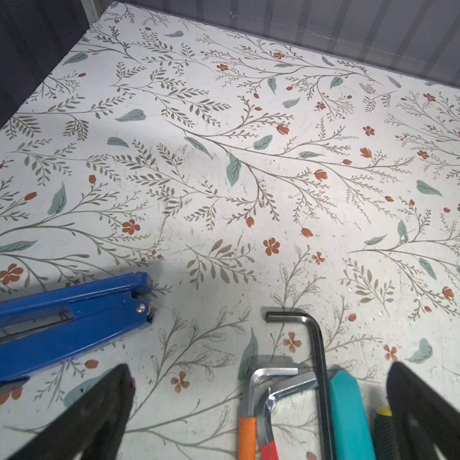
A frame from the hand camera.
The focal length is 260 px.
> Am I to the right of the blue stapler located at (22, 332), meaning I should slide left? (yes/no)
Yes.
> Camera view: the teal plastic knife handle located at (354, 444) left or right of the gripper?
Right.
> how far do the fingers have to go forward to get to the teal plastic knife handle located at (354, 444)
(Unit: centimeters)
3.2 cm.
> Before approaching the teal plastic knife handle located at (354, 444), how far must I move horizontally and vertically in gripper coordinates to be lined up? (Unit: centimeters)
6.5 cm right and 11.1 cm down.
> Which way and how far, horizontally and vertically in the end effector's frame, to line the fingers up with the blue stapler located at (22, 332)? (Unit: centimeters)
14.8 cm left and 4.0 cm down.
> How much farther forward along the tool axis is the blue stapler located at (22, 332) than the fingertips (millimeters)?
59 mm.
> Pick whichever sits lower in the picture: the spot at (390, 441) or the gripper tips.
The spot at (390, 441).
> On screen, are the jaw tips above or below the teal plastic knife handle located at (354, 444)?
Above.
